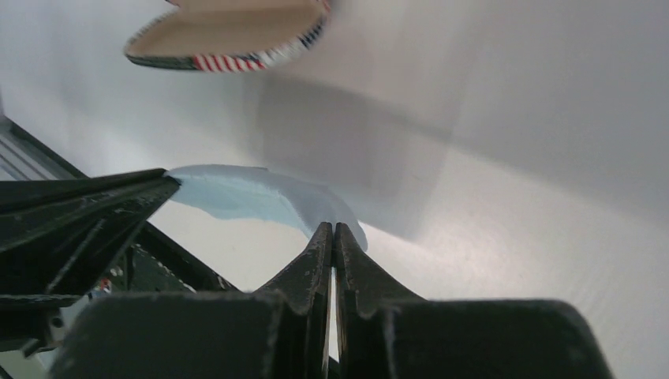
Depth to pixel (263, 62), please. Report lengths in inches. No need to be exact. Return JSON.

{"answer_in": 7}

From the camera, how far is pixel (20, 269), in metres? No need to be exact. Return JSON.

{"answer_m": 0.16}

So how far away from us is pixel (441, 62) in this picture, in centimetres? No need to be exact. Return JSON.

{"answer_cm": 18}

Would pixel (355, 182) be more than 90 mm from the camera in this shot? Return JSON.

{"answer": true}

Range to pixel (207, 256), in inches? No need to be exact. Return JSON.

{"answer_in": 13}

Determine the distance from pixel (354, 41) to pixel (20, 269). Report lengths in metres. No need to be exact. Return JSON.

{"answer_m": 0.21}

